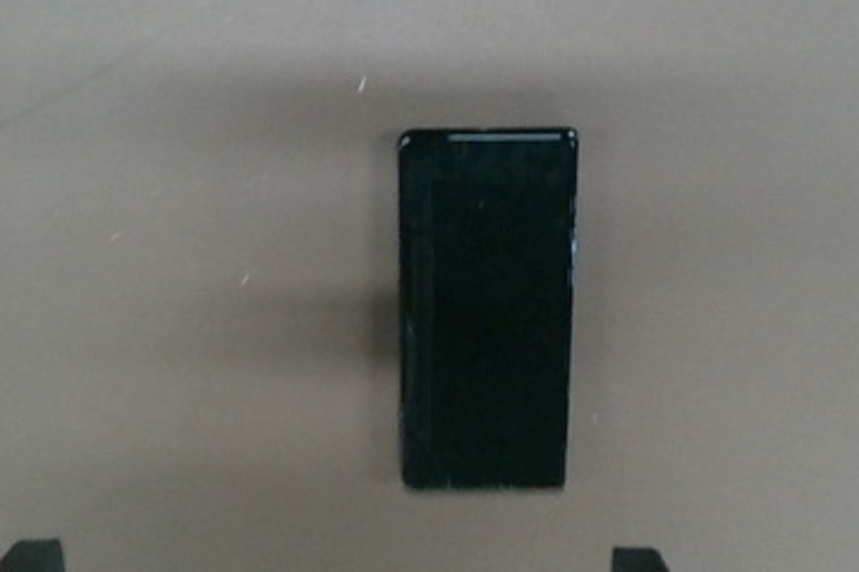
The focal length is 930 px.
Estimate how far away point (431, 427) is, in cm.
39.6
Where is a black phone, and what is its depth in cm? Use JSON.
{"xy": [489, 192], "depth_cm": 37.0}
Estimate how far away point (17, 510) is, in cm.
40.6
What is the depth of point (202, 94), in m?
0.364
